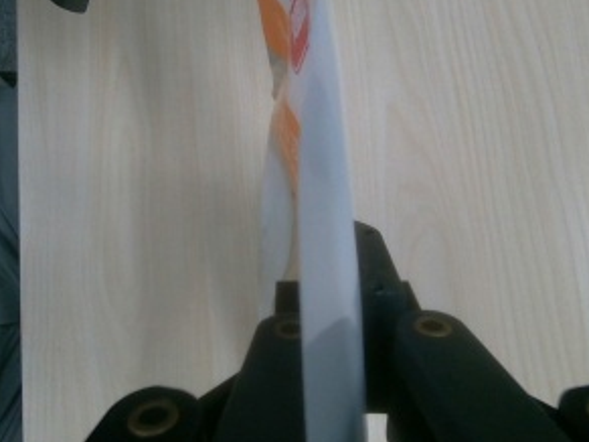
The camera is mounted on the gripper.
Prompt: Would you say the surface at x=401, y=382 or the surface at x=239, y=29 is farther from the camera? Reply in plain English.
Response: Between the surface at x=401, y=382 and the surface at x=239, y=29, the object deeper in the scene is the surface at x=239, y=29.

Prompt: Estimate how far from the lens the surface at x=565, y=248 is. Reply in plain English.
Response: The distance from the camera to the surface at x=565, y=248 is 304mm.

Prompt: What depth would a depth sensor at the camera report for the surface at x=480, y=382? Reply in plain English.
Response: By my estimate, the surface at x=480, y=382 is 60mm from the camera.

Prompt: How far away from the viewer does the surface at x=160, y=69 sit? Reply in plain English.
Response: Looking through the camera, the surface at x=160, y=69 is about 291mm away.

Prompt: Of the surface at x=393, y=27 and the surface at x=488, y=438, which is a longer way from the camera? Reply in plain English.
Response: Between the surface at x=393, y=27 and the surface at x=488, y=438, the greater distance from the camera belongs to the surface at x=393, y=27.

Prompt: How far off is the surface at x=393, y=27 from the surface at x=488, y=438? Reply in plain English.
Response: In the real scene, the surface at x=488, y=438 and the surface at x=393, y=27 are separated by 312mm, point to point.

